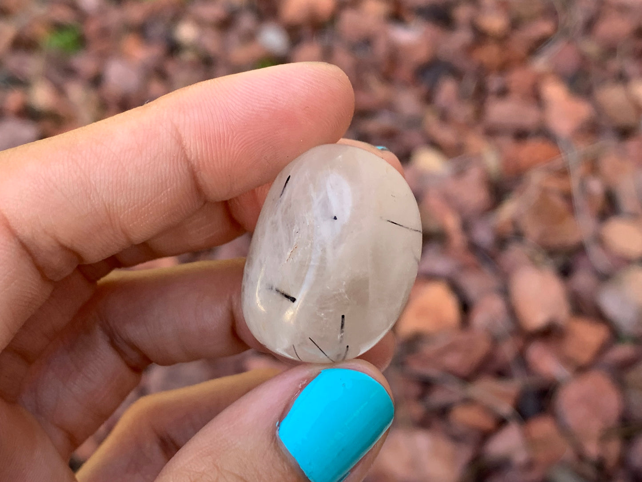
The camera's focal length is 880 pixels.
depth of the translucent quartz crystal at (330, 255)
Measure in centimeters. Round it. Somewhere near 13 centimeters.
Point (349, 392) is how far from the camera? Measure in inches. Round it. The camera is 5 inches from point (349, 392).
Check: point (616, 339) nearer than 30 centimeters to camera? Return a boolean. True
